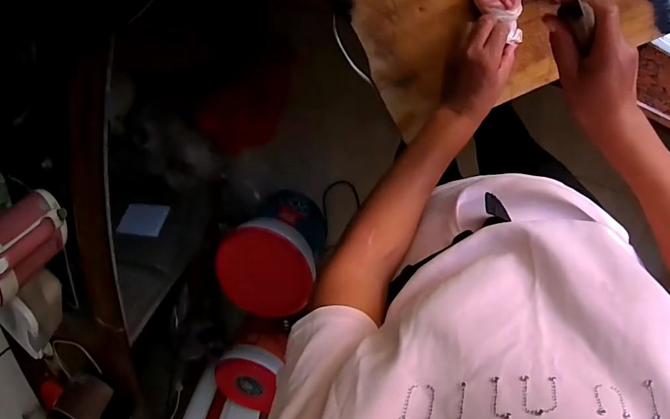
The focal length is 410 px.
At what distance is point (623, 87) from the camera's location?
250 millimetres

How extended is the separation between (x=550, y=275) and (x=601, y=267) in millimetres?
37

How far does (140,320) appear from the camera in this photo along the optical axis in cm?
112.0

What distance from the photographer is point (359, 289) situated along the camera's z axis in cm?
35.4

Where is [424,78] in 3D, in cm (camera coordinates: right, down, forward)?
(11.0, -17.0, 49.9)

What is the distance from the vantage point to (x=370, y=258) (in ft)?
1.22

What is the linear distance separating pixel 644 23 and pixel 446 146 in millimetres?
345

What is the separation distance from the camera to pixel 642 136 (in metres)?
0.27

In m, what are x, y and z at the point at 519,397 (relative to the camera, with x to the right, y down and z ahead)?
(0.087, 0.098, 0.176)

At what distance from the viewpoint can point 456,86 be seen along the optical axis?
43.8cm

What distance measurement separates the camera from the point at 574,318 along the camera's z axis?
21.7cm

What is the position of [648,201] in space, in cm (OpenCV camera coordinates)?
(27.8, -0.5, 28.8)

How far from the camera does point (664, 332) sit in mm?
176

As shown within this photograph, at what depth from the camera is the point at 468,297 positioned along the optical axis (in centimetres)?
25.8
